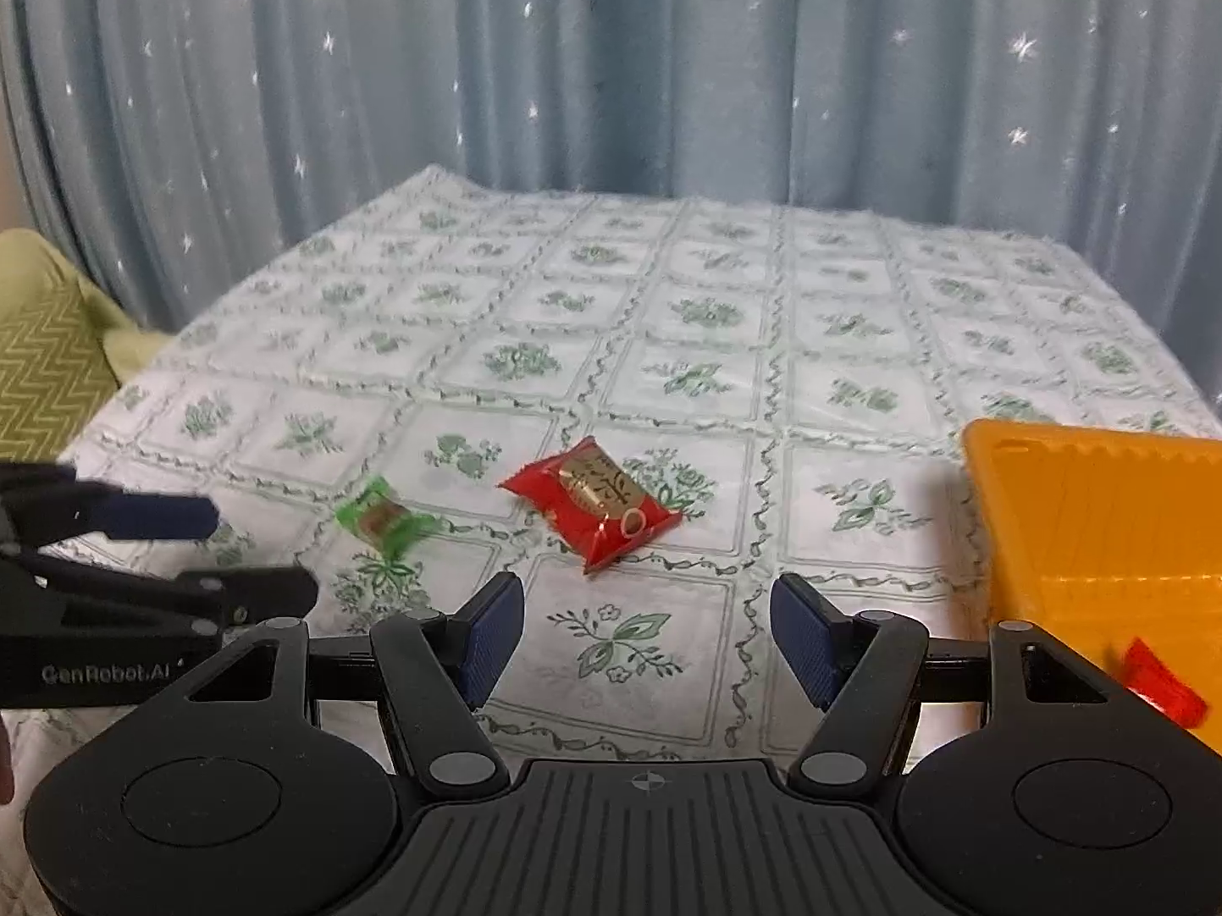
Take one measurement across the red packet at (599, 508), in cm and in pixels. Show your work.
Real span ≈ 5.2 cm
Edge pixels: (550, 457), (637, 547)
Apparent span = √((637 - 550)² + (547 - 457)²) = 125 px
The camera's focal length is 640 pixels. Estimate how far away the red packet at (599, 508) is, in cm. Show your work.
Distance from the camera = focal length · real span / apparent span = 640 · 5.2 / 125 = 26.6 cm
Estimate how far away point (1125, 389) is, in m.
0.345
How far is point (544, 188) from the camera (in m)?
0.732
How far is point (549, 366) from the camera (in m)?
0.375
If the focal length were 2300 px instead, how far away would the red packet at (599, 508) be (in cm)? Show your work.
Distance from the camera = focal length · real span / apparent span = 2300 · 5.2 / 125 = 95.7 cm
